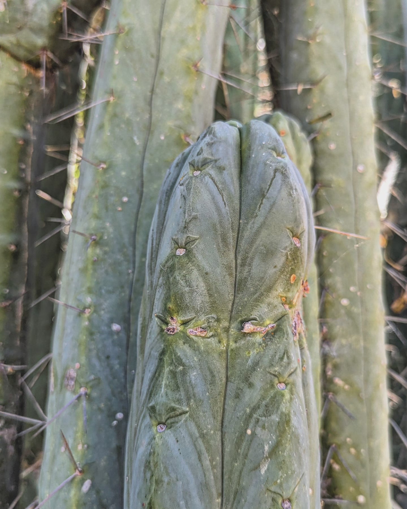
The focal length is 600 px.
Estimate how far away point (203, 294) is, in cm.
30.5
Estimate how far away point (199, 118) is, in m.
0.43
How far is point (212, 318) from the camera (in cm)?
30.3
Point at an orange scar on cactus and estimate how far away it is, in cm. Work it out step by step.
Pixel: (256, 328)
Edges: (242, 328), (274, 327)
Span in the image = √((274 − 242)² + (328 − 327)²) = 32 px
Real span ≈ 1.6 cm
Distance from the camera = focal length × real span ÷ span in the image = 600 × 1.6 ÷ 32 = 30.0 cm
